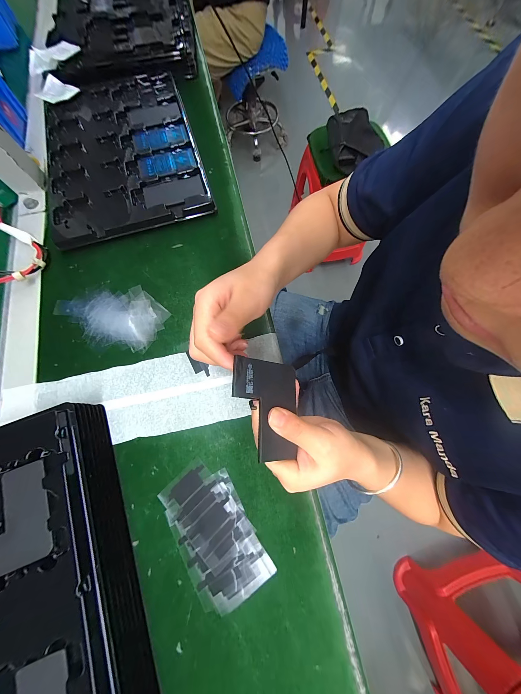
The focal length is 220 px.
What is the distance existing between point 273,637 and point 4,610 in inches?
8.69

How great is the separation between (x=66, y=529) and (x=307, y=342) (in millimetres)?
457

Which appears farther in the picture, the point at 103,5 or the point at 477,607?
the point at 477,607

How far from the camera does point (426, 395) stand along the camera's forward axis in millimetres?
227

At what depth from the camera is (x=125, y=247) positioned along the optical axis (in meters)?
0.323

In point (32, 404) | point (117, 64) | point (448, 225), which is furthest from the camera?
point (117, 64)

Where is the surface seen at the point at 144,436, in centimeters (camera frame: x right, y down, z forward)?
(-13.2, 10.2, 25.5)

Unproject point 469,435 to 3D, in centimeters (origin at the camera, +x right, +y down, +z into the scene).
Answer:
(17.9, 7.5, 19.1)

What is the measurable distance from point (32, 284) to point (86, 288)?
0.074 meters

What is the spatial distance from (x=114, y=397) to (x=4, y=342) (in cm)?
16.5

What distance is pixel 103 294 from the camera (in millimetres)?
303

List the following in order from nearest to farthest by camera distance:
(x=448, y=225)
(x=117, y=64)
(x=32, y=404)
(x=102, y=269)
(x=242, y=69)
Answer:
(x=448, y=225)
(x=32, y=404)
(x=102, y=269)
(x=117, y=64)
(x=242, y=69)

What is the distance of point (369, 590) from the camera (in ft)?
3.470

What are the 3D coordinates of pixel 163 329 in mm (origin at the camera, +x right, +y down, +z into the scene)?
(-127, -23, 292)

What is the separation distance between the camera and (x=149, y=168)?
0.346 meters

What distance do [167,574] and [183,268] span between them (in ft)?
1.151

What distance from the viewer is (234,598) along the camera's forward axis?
0.698 ft

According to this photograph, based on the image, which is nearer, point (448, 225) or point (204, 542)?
point (448, 225)

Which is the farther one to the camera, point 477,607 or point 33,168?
point 477,607

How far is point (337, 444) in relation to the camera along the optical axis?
0.177m

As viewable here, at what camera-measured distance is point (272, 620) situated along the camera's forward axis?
210 millimetres

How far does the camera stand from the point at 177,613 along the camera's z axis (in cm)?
21.2

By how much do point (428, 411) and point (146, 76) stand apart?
67.3 centimetres
